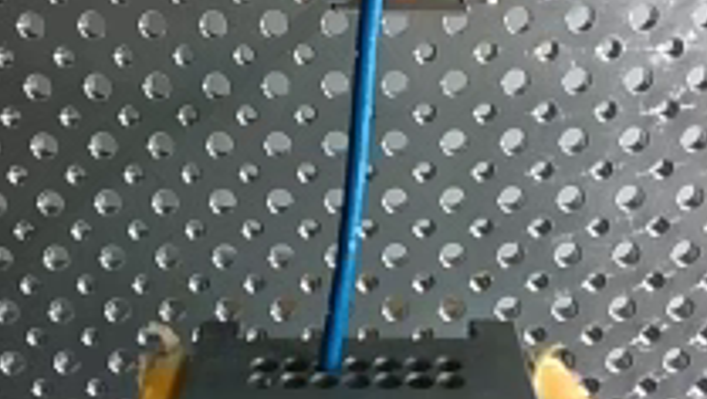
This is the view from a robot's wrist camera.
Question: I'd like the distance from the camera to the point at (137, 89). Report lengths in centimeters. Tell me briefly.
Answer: Somewhere near 34.3 cm.

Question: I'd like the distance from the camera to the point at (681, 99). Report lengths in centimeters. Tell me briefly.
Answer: Somewhere near 34.2 cm.

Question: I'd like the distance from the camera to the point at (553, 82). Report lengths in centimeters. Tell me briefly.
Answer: Somewhere near 34.1 cm.

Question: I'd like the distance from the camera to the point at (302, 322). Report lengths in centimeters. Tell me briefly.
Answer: Somewhere near 36.3 cm.

